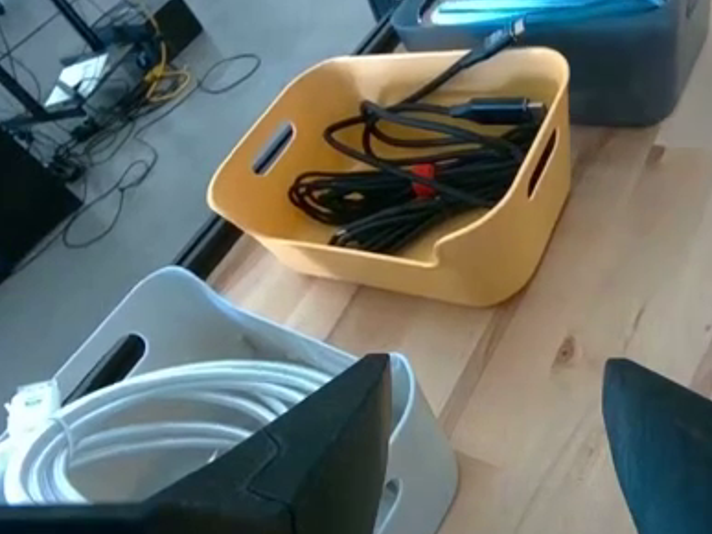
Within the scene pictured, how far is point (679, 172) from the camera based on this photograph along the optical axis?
0.34m

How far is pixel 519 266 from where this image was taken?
1.022ft

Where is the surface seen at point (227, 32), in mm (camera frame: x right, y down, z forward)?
(-733, -1366, 3640)

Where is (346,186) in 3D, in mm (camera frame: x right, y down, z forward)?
(-5, -54, 414)

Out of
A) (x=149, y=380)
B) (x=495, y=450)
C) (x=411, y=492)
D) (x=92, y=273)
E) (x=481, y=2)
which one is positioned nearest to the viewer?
(x=411, y=492)

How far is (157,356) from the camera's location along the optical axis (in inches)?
14.21

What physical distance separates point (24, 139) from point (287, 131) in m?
3.51

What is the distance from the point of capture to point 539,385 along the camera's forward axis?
0.29m

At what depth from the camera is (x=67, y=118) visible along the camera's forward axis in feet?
11.42

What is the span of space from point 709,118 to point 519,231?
17.1 cm

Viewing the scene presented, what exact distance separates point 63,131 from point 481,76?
11.791ft

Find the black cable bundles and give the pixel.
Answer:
(409, 174)

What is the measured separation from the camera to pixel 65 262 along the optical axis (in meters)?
2.67

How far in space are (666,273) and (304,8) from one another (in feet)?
11.37

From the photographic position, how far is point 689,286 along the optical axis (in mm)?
285

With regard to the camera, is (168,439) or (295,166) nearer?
(168,439)

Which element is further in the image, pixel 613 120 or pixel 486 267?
pixel 613 120

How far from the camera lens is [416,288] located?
341 millimetres
